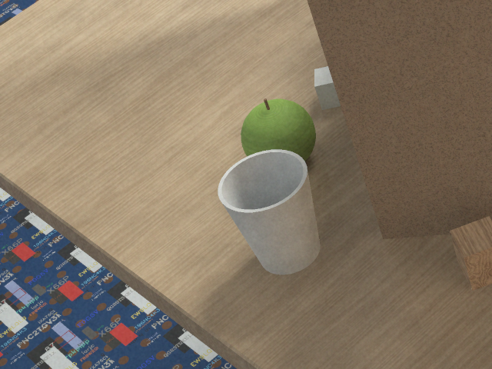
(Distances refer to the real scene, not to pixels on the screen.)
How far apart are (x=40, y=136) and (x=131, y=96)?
0.096 meters

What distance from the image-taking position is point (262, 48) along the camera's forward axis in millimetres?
1171

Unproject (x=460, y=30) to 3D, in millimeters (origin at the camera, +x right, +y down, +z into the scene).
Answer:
(137, -99, 781)

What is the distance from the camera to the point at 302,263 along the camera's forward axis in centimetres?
91.9

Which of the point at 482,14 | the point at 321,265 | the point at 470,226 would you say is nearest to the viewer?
the point at 482,14

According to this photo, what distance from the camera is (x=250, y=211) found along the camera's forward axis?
0.874 m

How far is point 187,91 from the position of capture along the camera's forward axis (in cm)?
115.4

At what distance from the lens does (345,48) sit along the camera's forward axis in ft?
2.655

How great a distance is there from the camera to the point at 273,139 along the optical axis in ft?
3.217

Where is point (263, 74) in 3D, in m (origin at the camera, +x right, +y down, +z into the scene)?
(0.016, -0.102, 1.137)

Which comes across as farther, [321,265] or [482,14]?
[321,265]

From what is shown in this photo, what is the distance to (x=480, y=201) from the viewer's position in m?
0.877

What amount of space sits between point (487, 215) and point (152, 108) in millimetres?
386

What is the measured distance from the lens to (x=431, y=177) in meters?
0.871

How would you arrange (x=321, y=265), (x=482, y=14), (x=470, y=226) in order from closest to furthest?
1. (x=482, y=14)
2. (x=470, y=226)
3. (x=321, y=265)

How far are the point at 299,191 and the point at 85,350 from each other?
139.9cm

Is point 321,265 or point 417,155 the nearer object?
point 417,155

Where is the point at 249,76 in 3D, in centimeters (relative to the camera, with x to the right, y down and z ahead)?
(0.3, -10.1, 114.2)

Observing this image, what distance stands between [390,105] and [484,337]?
0.555 feet

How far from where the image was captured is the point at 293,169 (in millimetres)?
917

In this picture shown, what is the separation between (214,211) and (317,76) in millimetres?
156

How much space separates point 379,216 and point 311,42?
295 mm
